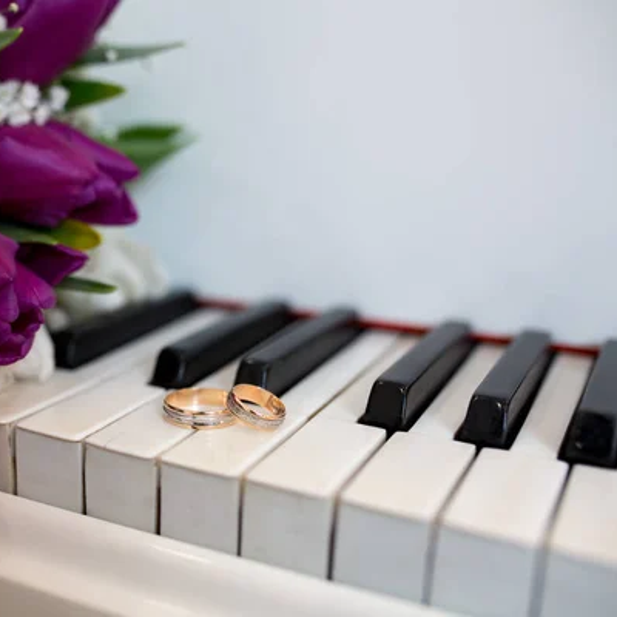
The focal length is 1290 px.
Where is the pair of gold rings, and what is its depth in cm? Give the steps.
Position in the image: (224, 407)
Opposite edges: (162, 406), (284, 407)
Size in the image = sqrt((284 - 162)^2 + (407 - 406)^2) = 122 px
Physical size: about 3.7 cm
Distance = focal length * physical size / size in the image = 1290 * 3.7 / 122 = 39.1 cm
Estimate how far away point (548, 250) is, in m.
0.464
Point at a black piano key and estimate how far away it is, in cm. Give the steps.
Position in the image: (218, 344)
Opposite edges: (151, 381), (287, 307)
Size in the image = sqrt((287 - 151)^2 + (381 - 307)^2) = 155 px
Physical size: about 5.4 cm
Distance = focal length * physical size / size in the image = 1290 * 5.4 / 155 = 44.9 cm
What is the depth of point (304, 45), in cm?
49.8
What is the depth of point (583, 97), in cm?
45.0
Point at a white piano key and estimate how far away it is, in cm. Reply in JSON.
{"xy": [33, 397], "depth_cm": 41.0}
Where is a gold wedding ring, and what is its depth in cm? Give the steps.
Position in the image: (198, 407)
Opposite edges: (162, 404), (232, 414)
Size in the image = sqrt((232 - 162)^2 + (414 - 404)^2) = 71 px
Physical size: about 2.2 cm
Distance = focal length * physical size / size in the image = 1290 * 2.2 / 71 = 40.0 cm
